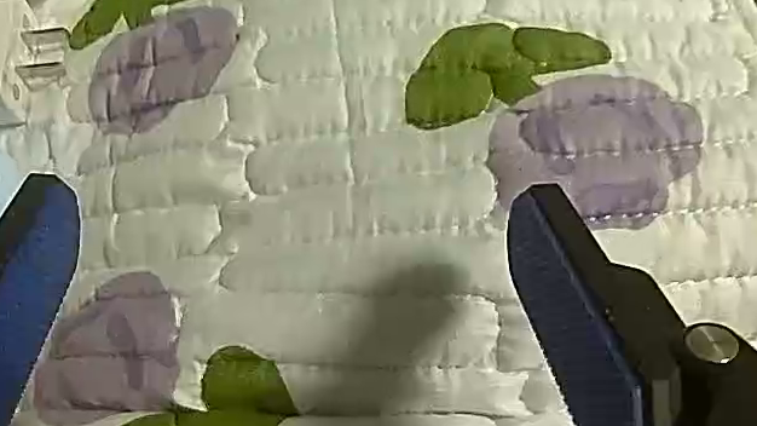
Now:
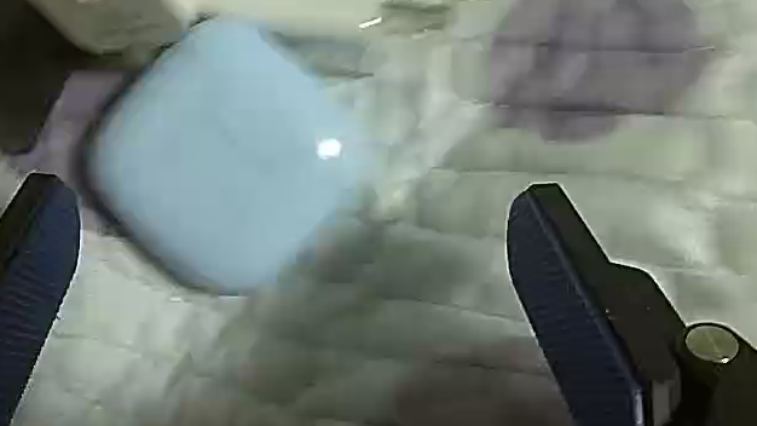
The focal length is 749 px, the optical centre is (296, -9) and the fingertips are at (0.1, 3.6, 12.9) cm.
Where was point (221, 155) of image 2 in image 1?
out of view
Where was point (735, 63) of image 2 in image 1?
[261, 42]
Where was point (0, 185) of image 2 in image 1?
out of view
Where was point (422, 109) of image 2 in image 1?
[55, 137]
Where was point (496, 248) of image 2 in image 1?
[109, 221]
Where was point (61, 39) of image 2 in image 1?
out of view
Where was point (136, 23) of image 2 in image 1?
out of view
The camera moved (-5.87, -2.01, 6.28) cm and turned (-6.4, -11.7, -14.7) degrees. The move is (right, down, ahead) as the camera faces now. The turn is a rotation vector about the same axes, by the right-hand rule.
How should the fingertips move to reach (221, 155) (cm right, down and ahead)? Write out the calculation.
Match in image 1: out of view, so can't triangulate
Estimated depth ≈ 14.1 cm
Right of the camera = (x − centre x) × depth / focal length = (221 − 296) × 14.1 / 749 = -1.4 cm
Down from the camera = (y − centre y) × depth / focal length = (155 − (-9)) × 14.1 / 749 = 3.1 cm
From the fingertips = (right, down, depth) − fingertips = (-1.4, 3.1, 14.1) − (0.1, 3.6, 12.9) = (-1.5, -0.5, 1.2) cm
Between the fingers? maybe
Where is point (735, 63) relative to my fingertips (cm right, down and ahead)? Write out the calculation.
Match in image 1: (261, 42)
Lens distortion: too large to triangulate
Estimated depth ≈ 13.1 cm
Right of the camera ≈ 8.8 cm
Down from the camera ≈ 1.4 cm
From the fingertips = (right, down, depth) − fingertips = (8.8, 1.4, 13.1) − (0.1, 3.6, 12.9) = (8.7, -2.2, 0.2) cm
Between the fingers? no
